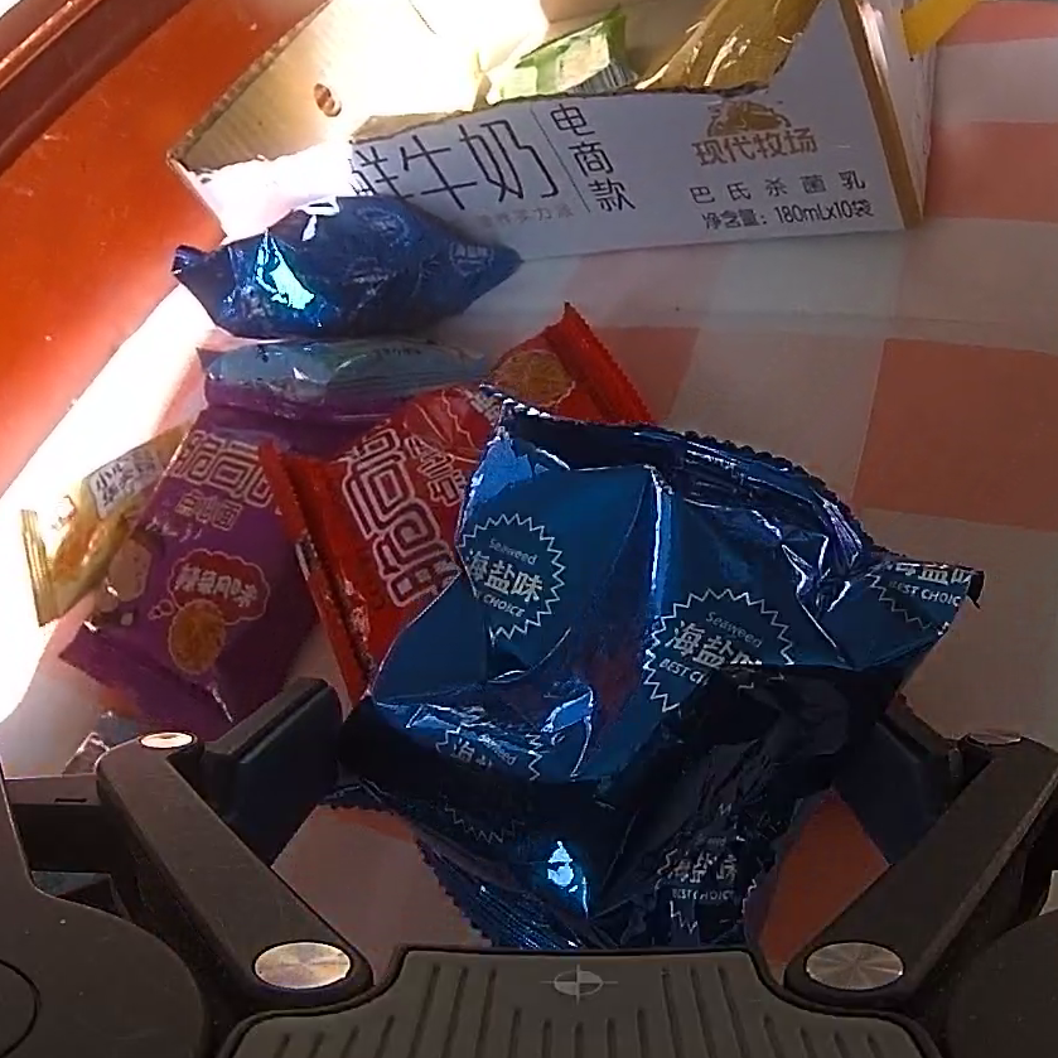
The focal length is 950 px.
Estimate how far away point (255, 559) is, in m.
0.258
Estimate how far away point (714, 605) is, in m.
0.116
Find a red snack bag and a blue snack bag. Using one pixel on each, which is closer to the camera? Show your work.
Red snack bag: at (373, 517), depth ≈ 22.5 cm
Blue snack bag: at (604, 728), depth ≈ 11.2 cm
Depths: 11.2 < 22.5
Answer: blue snack bag
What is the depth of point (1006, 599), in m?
0.203
